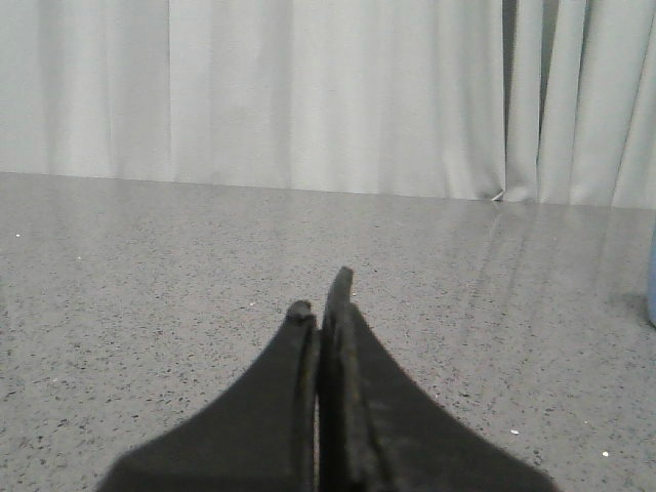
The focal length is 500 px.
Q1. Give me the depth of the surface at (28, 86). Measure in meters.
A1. 0.741 meters

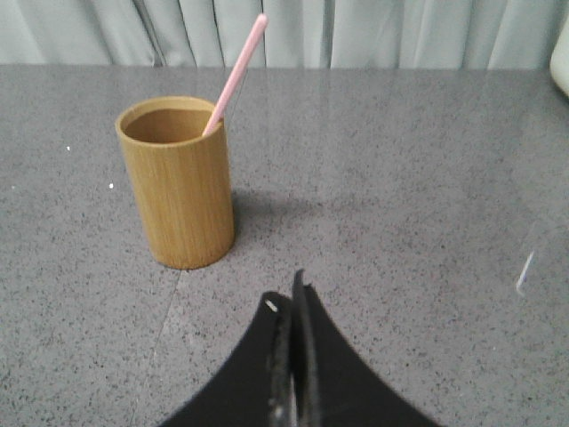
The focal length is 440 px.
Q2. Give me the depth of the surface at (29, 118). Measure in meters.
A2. 0.617 meters

